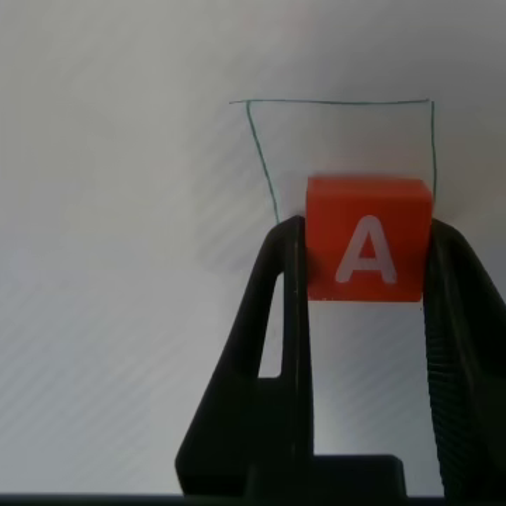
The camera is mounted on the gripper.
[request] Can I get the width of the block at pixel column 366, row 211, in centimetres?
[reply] 2.9cm
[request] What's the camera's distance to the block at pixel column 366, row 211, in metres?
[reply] 0.108m
